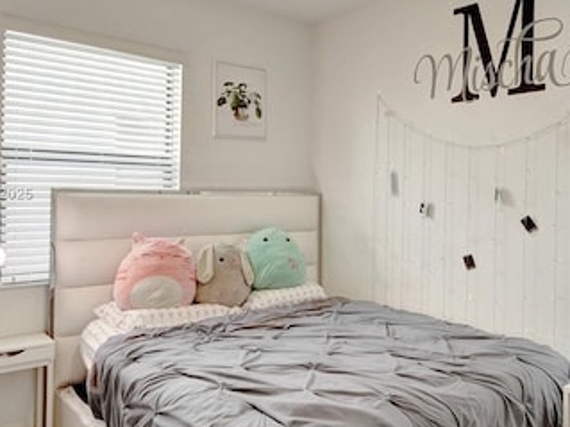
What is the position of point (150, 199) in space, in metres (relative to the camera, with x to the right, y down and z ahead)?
(-0.76, -0.09, 3.32)

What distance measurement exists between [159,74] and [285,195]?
114cm

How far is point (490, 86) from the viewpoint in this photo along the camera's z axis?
9.05 feet

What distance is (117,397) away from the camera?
7.57 ft

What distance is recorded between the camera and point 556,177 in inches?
96.6

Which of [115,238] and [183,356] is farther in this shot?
[115,238]

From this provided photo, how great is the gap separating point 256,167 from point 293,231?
54 cm

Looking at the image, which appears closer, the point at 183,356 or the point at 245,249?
the point at 183,356

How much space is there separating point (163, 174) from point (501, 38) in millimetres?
2221

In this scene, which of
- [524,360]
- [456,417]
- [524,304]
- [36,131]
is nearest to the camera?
[456,417]

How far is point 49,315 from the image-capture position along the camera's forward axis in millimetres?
3131

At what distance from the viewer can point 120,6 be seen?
332 centimetres

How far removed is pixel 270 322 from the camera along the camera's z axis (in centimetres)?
280

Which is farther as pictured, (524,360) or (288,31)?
(288,31)

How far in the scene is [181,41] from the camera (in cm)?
354

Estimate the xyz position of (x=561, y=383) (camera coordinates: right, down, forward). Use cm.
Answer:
(116, 71, 209)

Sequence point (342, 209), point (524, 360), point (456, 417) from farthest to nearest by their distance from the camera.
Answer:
point (342, 209) > point (524, 360) > point (456, 417)

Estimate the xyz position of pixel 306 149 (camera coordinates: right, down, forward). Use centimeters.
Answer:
(19, -51, 416)

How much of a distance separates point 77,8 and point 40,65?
393mm

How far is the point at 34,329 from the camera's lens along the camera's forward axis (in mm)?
3127

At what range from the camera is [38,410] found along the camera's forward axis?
308 cm

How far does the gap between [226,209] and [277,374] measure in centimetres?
168

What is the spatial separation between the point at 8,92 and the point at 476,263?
267 centimetres
